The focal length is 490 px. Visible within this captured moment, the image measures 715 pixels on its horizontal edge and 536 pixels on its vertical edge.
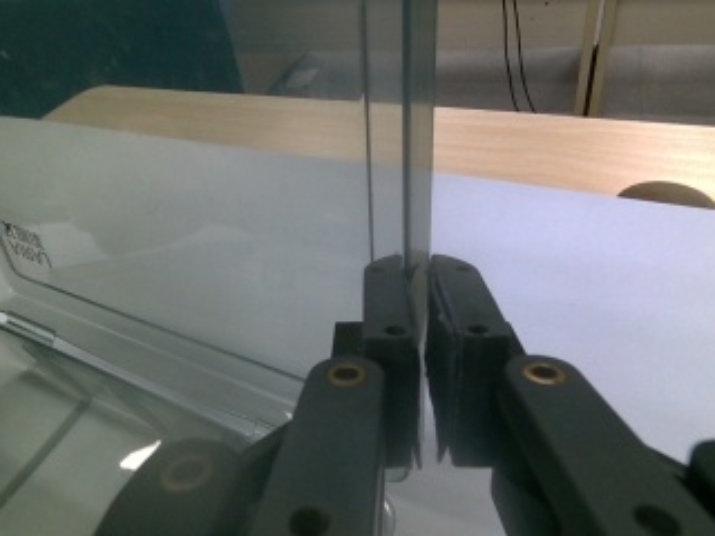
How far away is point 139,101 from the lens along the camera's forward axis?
5.73 inches

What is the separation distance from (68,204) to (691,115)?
1.566m

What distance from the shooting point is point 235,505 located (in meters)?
0.054

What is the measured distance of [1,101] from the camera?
0.181 m

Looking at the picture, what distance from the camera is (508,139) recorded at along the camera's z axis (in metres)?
0.320

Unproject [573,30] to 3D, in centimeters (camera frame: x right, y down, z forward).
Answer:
(55.5, -61.2, 122.1)

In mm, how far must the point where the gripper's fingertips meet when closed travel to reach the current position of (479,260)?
119

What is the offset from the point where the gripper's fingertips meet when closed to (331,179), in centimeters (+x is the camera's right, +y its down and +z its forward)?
(-1.9, -2.7, 0.2)

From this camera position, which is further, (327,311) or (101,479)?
(101,479)

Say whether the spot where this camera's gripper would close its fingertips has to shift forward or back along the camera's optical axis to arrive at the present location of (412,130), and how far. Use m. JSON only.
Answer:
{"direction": "back", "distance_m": 0.024}

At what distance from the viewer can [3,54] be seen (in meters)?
0.171

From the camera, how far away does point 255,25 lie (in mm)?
101

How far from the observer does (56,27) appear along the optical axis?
0.498ft

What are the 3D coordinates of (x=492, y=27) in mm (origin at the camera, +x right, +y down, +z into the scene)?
(360, -639, 1272)

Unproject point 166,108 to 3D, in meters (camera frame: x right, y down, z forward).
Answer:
(-0.054, -0.046, 0.140)

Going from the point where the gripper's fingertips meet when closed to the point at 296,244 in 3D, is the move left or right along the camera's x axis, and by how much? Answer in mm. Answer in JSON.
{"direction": "left", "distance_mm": 30}

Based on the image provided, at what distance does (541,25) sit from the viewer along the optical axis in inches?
48.60

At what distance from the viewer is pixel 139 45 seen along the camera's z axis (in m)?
0.131

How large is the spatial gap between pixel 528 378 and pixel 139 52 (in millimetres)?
128

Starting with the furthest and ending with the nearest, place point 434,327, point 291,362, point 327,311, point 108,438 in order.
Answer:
point 108,438
point 291,362
point 327,311
point 434,327

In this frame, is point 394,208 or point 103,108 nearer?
point 394,208

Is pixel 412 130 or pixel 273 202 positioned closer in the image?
pixel 412 130

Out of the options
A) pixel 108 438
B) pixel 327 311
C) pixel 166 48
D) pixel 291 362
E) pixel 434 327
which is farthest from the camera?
pixel 108 438

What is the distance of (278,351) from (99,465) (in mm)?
86

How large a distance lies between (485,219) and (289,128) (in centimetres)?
14.9

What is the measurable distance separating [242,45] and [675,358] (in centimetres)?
17.6

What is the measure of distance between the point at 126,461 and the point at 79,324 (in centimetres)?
6.8
